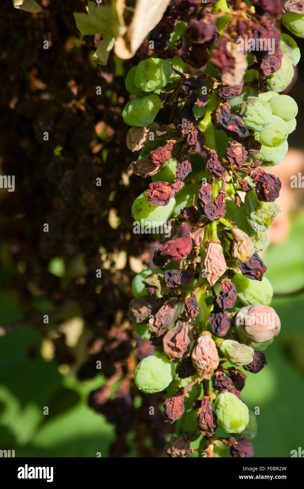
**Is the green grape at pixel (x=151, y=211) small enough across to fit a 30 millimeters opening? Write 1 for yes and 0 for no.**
1

